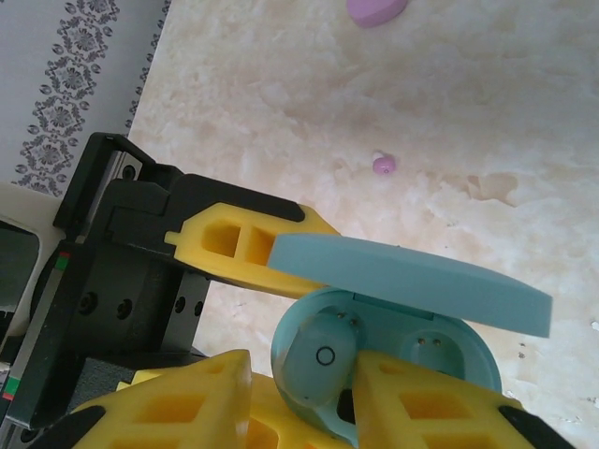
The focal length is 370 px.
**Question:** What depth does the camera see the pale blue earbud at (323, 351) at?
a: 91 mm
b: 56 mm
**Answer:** a

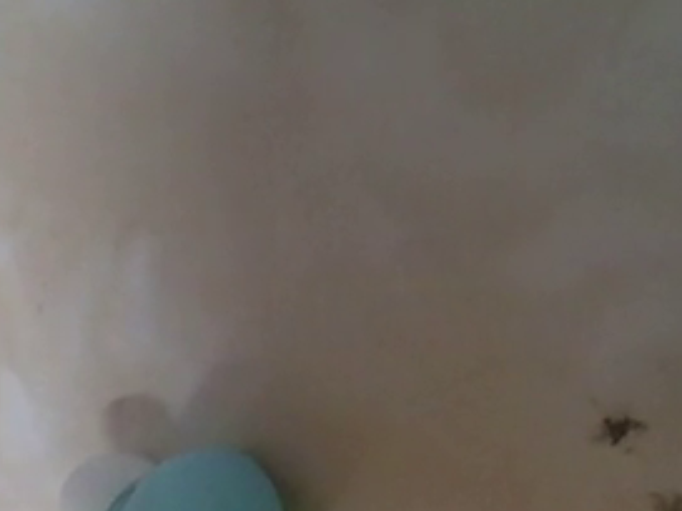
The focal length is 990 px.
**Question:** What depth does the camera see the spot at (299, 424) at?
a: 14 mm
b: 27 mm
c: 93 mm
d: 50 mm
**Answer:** c

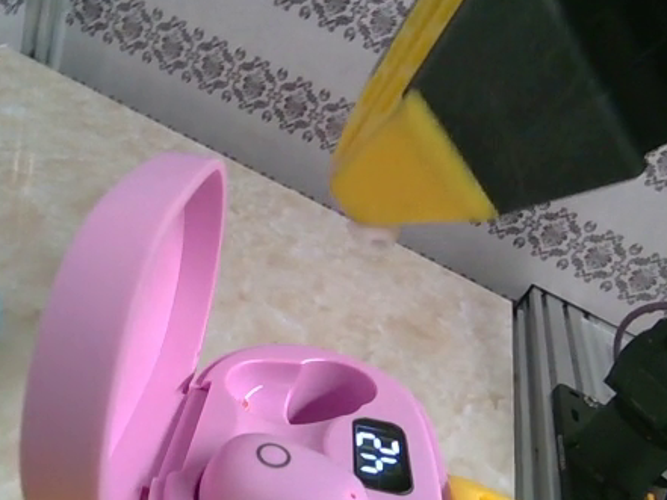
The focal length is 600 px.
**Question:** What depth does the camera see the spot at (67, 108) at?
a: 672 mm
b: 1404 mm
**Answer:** a

